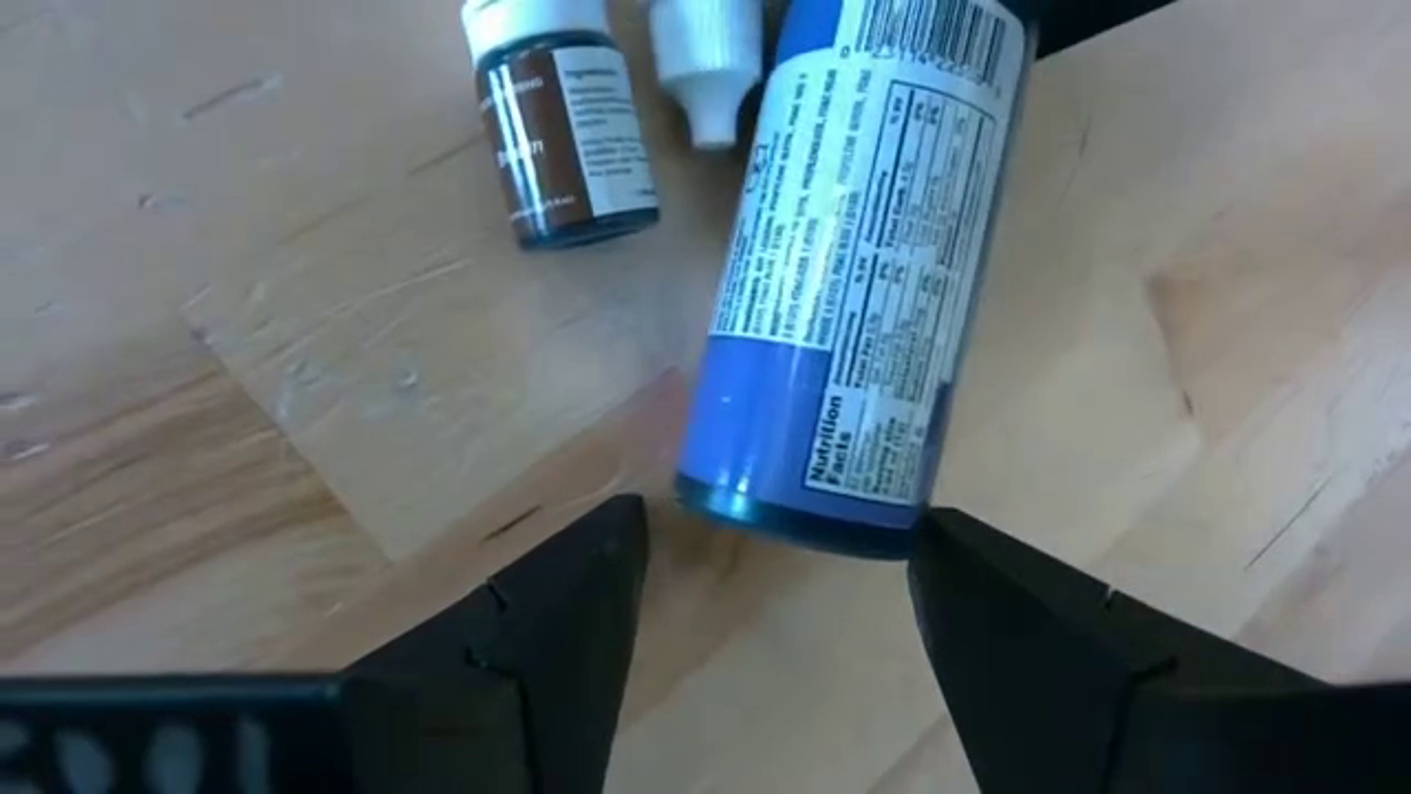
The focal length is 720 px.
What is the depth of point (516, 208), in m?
0.095
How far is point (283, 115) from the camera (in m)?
0.093
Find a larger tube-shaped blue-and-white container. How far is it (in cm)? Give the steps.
Pixel: (869, 201)
Opposite edges: (735, 230), (978, 286)
Apparent span = sqrt((978 - 735)**2 + (286 - 230)**2) = 249 px
Physical span ~ 3.3 cm
Depth = focal length * physical span / apparent span = 720 * 3.3 / 249 = 9.5 cm
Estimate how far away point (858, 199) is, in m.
0.088
